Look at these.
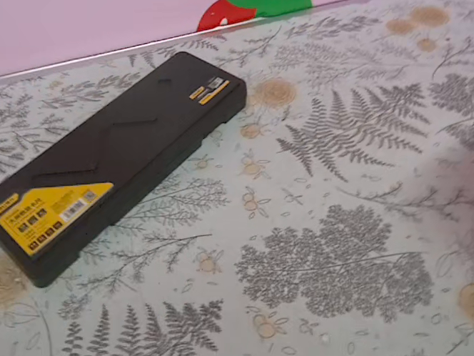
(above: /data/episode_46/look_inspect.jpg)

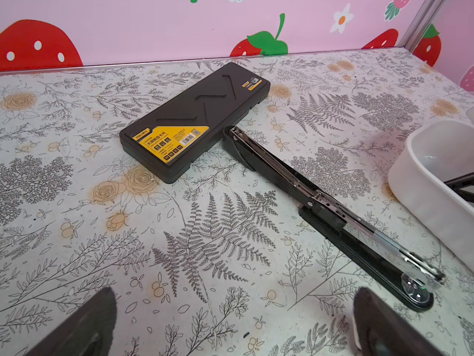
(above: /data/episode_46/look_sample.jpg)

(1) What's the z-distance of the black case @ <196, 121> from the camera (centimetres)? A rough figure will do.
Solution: 34 centimeters
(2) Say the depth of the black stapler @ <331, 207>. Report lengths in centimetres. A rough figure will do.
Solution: 28 centimeters
